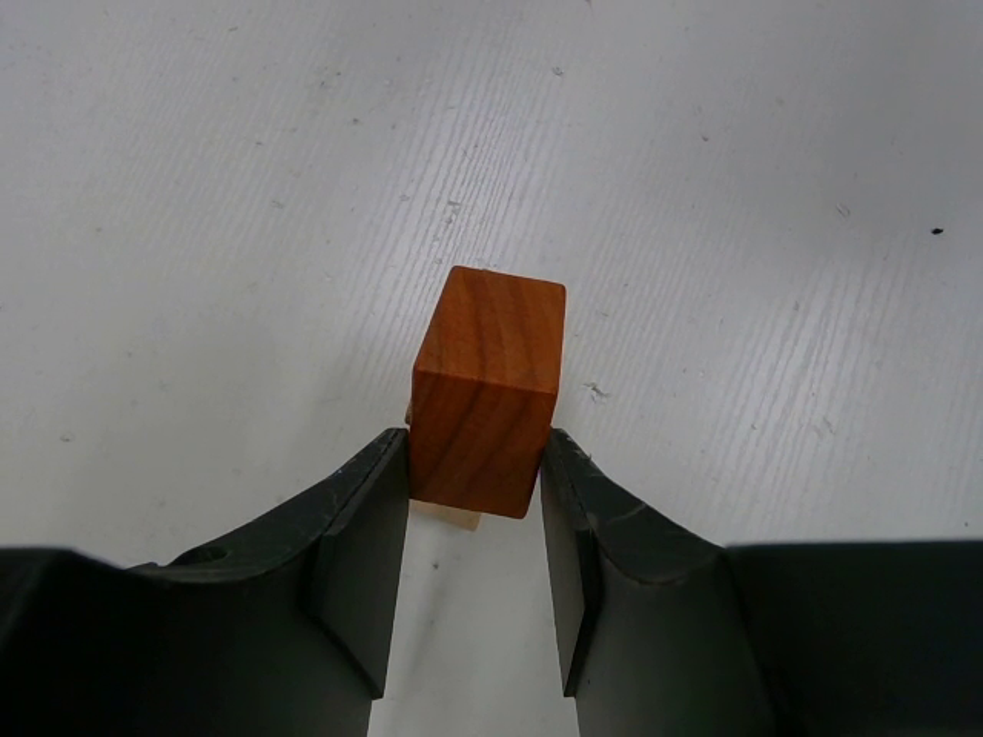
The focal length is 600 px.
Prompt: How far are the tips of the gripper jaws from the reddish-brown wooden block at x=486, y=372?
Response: Close to 2.9 cm.

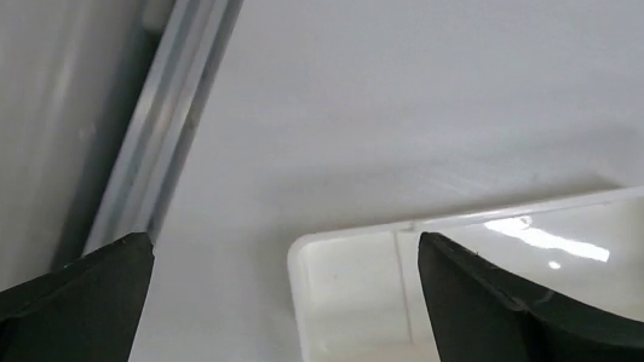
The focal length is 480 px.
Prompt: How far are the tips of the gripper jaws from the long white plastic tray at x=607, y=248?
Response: Close to 31.0 cm.

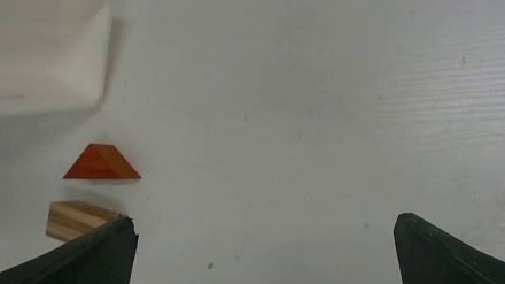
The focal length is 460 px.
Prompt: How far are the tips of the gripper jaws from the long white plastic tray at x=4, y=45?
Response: Close to 36.2 cm.

